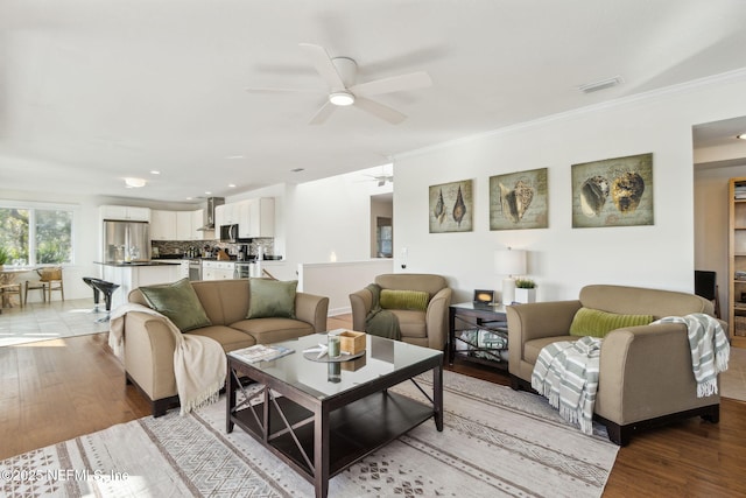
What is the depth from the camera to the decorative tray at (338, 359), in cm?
232.6
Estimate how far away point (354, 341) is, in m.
2.433
